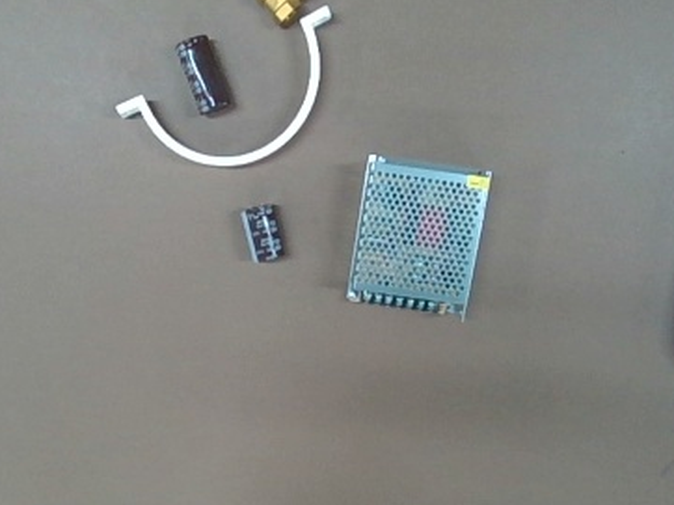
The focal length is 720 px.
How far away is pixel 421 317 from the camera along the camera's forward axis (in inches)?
26.26

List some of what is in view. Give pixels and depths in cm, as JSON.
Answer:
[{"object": "white curved clip", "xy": [300, 116], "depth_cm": 62.0}]

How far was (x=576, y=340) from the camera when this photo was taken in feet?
2.22

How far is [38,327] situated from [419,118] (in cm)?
39.8

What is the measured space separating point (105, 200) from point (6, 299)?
0.441 feet

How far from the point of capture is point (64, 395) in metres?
0.66

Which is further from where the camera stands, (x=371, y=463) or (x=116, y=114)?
(x=371, y=463)

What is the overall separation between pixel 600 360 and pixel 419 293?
18.5cm

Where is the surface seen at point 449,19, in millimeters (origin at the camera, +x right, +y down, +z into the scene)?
(94, -197, 636)

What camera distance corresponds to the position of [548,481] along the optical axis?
0.69 metres

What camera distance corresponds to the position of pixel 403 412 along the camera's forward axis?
677mm

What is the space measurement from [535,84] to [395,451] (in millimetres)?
352

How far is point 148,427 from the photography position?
0.67 meters

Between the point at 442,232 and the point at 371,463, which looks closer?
the point at 442,232

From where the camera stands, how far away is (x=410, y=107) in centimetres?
64.3

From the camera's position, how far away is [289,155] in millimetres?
644

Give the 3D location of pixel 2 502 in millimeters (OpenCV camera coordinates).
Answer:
(-330, 247, 671)

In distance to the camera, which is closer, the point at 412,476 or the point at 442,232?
the point at 442,232
